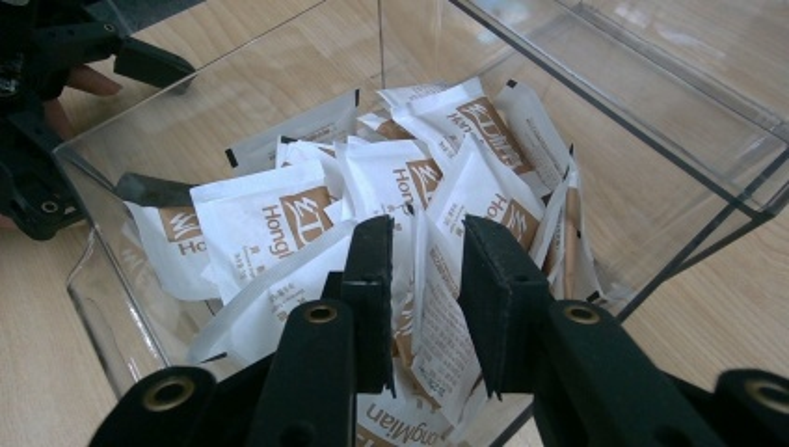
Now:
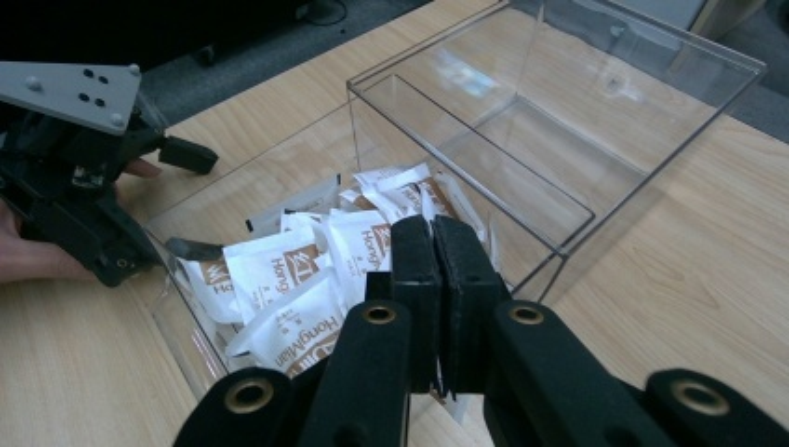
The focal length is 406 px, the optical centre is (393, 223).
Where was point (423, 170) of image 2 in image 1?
[474, 87]
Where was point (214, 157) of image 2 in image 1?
[189, 69]
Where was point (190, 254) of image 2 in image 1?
[147, 196]
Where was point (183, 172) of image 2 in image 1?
[149, 89]
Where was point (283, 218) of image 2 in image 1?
[280, 149]
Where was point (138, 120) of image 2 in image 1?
[79, 11]
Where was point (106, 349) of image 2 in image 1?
[50, 319]
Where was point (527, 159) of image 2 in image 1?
[596, 85]
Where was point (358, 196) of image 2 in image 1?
[384, 121]
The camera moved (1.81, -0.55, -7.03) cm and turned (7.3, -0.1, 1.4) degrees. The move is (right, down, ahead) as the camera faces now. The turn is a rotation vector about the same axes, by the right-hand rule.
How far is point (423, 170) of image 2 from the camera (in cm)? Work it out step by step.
Same point in image 1: (474, 87)
Lens distortion: small
Corrected for the turn = (474, 87) rotated by (-7.3, 0.1, -1.4) degrees = (469, 141)
Parallax in x = 469 - 423 = 46 px
Pixels from centre = 469 - 393 = 76 px
Depth = (focal length × move right - pixels from centre × move ahead) / parallax = (406 × 1.81 - 76 × (-7.03)) / 46 = (734.86 - (-534.28)) / 46 = 1269.14 / 46 = 27.6 cm
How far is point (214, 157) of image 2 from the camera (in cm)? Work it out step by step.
Same point in image 1: (189, 69)
Lens distortion: small
Corrected for the turn = (189, 69) rotated by (-7.3, 0.1, -1.4) degrees = (195, 131)
Parallax in y = 131 - 157 = -26 px
Pixels from centre = 131 - 223 = -92 px
Depth = (focal length × move down - pixels from centre × move ahead) / parallax = (406 × (-0.55) - (-92) × (-7.03)) / (-26) = (-223.3 - 646.76) / (-26) = -870.06 / (-26) = 33.5 cm
